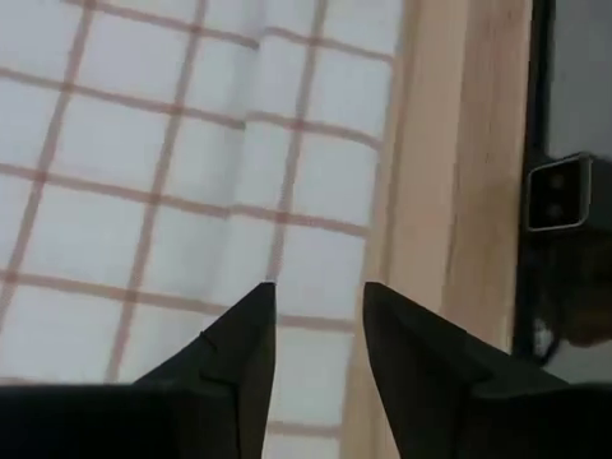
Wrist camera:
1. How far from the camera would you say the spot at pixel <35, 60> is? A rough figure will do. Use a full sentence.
Relative to the camera, the spot at pixel <35, 60> sits at a depth of 9 inches.
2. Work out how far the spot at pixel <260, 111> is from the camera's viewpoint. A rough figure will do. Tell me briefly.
The spot at pixel <260, 111> sits 11 inches from the camera.
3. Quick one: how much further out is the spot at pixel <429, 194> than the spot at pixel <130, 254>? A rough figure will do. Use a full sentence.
The difference in camera distance, the spot at pixel <429, 194> minus the spot at pixel <130, 254>, is 2 inches.
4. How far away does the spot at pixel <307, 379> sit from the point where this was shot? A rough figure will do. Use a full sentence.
Along the camera's viewing axis, the spot at pixel <307, 379> is 10 inches out.
